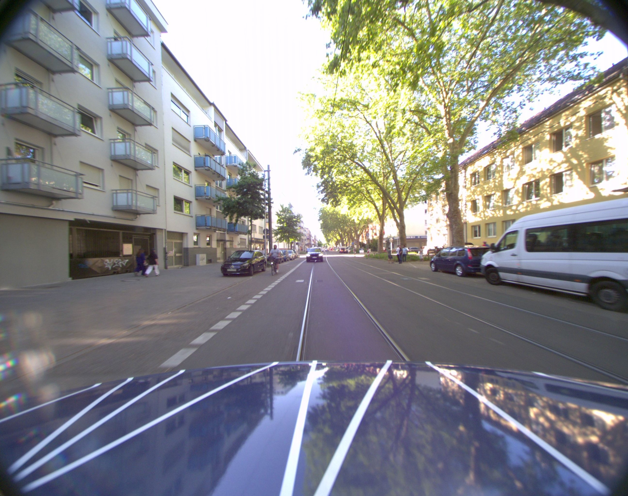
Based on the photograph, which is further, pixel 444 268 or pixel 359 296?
pixel 444 268

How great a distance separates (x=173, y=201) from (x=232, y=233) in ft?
32.6

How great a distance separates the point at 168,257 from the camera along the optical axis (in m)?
17.5

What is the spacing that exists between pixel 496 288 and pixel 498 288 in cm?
9

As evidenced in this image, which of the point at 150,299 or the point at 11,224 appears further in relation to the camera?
the point at 11,224

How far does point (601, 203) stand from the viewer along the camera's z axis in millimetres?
15840

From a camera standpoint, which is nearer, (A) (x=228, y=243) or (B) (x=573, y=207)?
(B) (x=573, y=207)

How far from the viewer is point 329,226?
68.4m

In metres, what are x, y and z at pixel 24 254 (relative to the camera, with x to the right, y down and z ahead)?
(-11.68, 0.15, 8.85)

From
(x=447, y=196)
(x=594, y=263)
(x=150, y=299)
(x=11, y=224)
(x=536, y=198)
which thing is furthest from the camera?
(x=536, y=198)

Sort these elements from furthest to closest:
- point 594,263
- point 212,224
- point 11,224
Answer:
point 212,224 → point 11,224 → point 594,263

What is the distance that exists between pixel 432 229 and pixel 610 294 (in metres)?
39.4

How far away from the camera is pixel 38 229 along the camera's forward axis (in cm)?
930

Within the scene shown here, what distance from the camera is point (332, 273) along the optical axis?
15.4 metres

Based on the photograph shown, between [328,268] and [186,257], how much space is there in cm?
1236

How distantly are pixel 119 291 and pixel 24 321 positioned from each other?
12.4 ft

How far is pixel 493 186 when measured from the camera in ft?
85.5

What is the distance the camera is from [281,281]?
1155cm

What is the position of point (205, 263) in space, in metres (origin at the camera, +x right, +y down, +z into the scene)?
(-10.60, 1.25, 21.29)

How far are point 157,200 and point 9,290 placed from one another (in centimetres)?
889

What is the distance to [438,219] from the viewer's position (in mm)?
39731

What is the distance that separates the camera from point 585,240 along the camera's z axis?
23.3 feet

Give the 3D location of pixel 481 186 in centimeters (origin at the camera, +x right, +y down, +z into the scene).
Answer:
(2114, -811, 2800)
